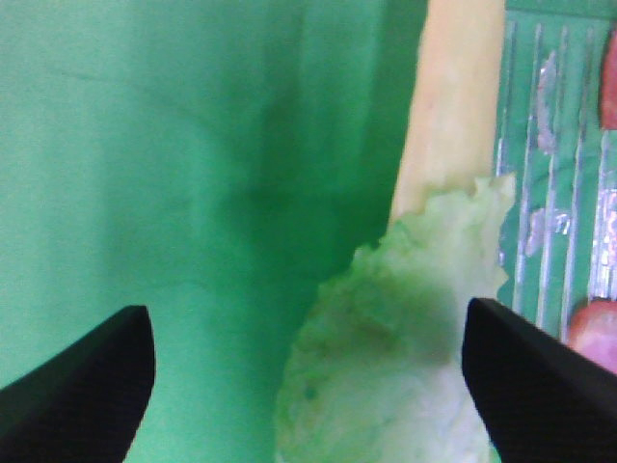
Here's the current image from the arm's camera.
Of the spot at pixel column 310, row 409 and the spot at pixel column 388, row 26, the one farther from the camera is the spot at pixel column 388, row 26.
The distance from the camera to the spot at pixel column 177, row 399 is 174 mm.
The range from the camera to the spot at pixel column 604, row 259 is 197 mm.
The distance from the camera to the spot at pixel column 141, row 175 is 167 mm.
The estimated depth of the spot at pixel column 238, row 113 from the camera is 170 mm.
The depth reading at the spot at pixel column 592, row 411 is 72 mm.
